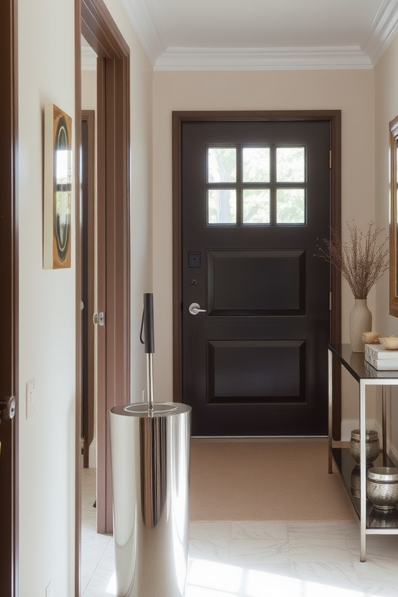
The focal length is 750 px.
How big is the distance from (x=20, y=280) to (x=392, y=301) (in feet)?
8.77

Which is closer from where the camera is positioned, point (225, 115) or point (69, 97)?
point (69, 97)

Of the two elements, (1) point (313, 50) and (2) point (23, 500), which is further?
(1) point (313, 50)

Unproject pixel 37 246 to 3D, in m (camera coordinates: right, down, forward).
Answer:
(-0.45, -0.15, 2.09)

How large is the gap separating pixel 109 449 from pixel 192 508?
616mm

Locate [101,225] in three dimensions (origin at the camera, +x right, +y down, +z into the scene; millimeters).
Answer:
(-468, -352, 3643)

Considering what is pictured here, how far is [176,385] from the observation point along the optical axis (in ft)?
16.8

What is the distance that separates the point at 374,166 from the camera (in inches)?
196

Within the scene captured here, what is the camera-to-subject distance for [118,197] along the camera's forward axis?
364 centimetres

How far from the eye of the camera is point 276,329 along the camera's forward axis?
5.12 m

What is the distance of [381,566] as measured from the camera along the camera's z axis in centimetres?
308

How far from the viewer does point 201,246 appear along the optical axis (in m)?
5.11

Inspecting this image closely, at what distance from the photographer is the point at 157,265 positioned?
508 centimetres

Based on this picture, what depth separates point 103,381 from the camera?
11.7ft

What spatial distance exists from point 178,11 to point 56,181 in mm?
2305

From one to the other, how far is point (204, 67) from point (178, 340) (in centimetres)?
185

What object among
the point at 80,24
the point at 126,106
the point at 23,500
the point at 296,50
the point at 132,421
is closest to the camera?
the point at 23,500

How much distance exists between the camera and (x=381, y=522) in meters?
3.21

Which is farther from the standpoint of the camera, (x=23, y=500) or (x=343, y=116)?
(x=343, y=116)

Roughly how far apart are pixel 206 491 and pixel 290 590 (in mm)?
1305

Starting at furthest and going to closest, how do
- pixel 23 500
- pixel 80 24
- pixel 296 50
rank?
pixel 296 50 > pixel 80 24 > pixel 23 500

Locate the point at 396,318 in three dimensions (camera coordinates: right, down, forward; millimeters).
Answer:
(1115, 111, 4202)

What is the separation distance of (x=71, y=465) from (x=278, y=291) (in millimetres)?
2848
